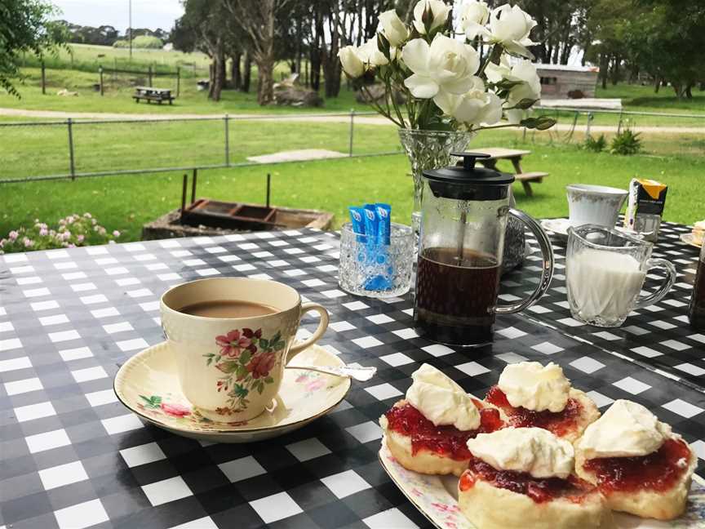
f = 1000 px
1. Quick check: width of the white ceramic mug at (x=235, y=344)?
approximately 8.6 centimeters
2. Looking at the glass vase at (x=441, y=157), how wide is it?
approximately 9.4 centimeters
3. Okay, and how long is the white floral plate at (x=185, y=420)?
approximately 14.1 centimeters
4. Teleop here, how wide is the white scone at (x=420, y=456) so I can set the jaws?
approximately 5.6 centimeters
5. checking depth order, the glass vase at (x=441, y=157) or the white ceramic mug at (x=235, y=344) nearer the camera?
the white ceramic mug
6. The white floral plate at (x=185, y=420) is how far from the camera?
approximately 59.6 centimeters
